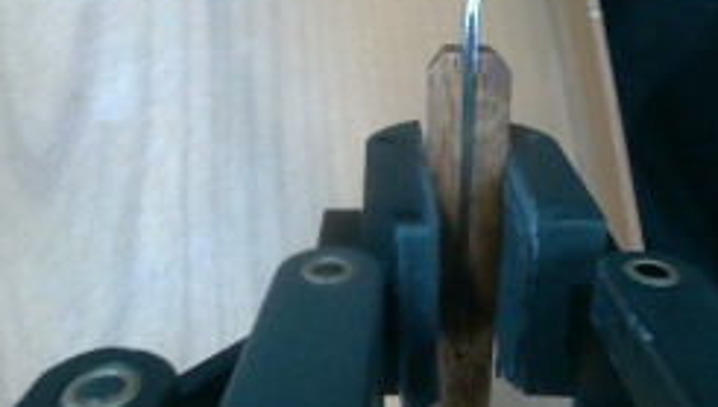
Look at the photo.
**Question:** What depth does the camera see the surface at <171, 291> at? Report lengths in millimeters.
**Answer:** 156mm

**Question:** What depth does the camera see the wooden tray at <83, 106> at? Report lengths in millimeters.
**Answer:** 166mm

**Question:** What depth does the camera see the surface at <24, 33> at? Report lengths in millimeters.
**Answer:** 170mm

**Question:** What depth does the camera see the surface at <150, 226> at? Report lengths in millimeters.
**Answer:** 159mm

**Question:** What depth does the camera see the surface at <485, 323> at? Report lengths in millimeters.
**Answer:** 90mm

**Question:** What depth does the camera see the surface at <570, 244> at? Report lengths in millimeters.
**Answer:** 74mm

